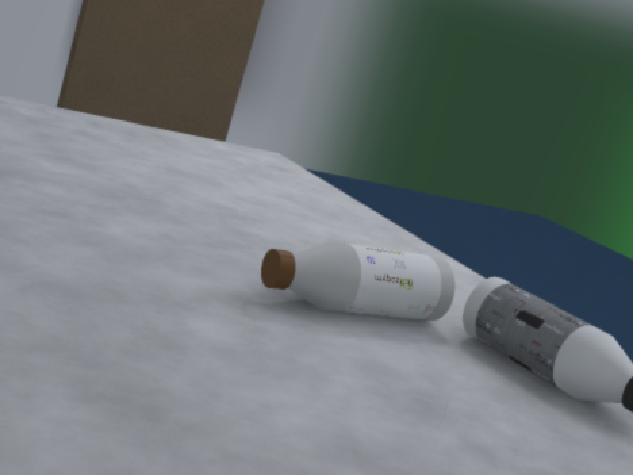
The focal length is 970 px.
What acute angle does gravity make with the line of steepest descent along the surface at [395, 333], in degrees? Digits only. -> 90
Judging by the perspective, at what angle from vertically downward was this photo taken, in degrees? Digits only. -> 78
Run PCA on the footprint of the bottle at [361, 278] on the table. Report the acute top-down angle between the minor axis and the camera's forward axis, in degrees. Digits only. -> 29
